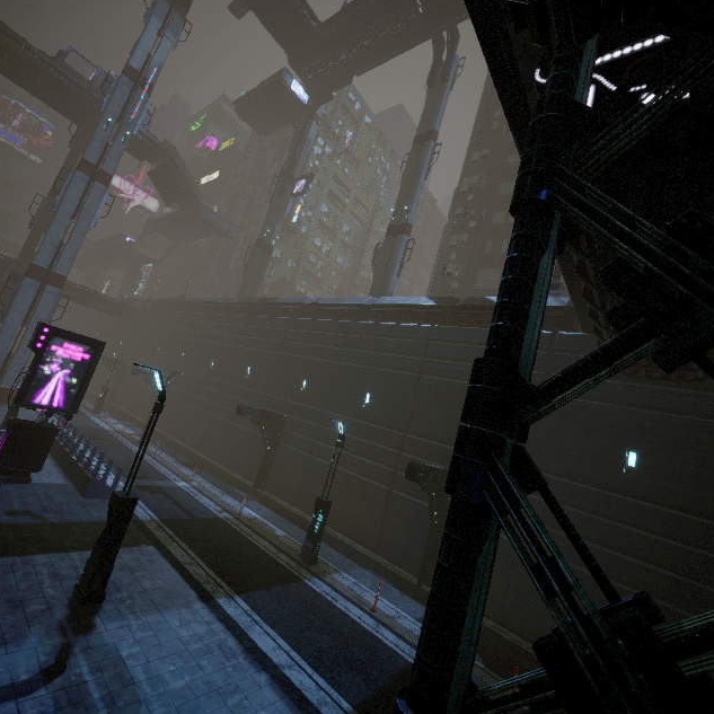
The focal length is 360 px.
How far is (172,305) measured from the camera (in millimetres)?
42573

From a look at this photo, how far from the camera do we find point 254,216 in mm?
58048

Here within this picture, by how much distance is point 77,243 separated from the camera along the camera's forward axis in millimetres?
27989

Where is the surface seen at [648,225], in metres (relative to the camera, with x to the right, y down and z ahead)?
(2.41, -1.10, 3.00)

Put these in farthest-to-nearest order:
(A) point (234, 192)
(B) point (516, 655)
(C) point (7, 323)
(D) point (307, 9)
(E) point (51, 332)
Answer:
(A) point (234, 192), (D) point (307, 9), (C) point (7, 323), (E) point (51, 332), (B) point (516, 655)

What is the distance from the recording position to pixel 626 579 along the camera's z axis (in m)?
12.0

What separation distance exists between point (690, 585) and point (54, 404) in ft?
76.1

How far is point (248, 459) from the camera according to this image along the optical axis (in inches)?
1004

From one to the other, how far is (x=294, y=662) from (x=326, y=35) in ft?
157

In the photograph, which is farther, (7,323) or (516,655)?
(7,323)

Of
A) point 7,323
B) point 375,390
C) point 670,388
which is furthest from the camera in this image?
point 7,323

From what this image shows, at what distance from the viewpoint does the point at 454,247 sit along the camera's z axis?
32496 millimetres

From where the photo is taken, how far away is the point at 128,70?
95.9 feet

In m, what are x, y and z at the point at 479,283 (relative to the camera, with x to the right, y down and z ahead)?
(10.74, -6.43, 31.57)

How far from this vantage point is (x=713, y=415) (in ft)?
39.3

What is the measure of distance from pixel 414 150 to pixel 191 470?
1211 inches

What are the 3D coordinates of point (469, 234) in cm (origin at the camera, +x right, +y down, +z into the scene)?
(997, -1090, 3193)

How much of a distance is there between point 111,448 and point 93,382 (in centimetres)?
3471

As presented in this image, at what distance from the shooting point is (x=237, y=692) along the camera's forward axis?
727 centimetres

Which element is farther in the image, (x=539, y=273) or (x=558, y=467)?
(x=558, y=467)

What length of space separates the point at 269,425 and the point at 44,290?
66.7ft

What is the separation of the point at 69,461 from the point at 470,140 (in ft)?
130

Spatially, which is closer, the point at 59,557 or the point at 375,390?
the point at 59,557
